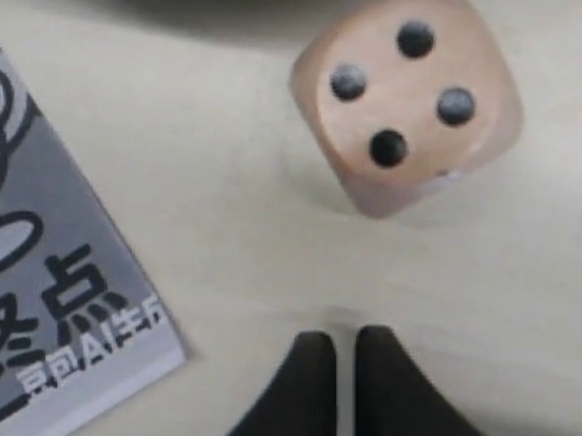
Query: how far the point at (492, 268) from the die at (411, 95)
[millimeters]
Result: 46 millimeters
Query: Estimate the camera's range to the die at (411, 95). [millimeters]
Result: 103 millimeters
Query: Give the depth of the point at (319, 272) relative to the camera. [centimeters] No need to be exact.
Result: 14 centimeters
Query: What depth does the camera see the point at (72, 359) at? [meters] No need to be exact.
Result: 0.14 meters
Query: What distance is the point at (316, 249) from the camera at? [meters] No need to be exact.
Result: 0.14 meters
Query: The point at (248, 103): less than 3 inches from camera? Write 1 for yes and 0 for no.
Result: 0
